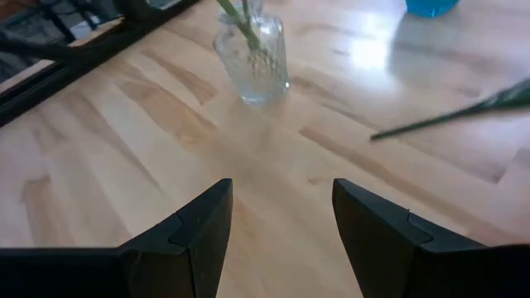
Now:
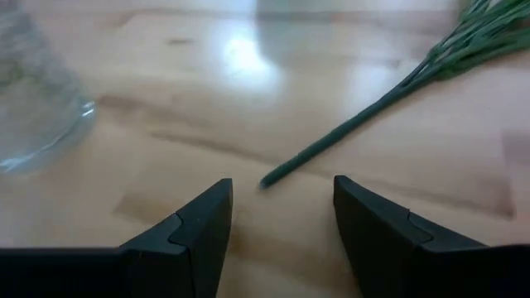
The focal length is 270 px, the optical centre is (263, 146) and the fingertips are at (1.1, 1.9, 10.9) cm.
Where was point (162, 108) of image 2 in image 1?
[326, 90]
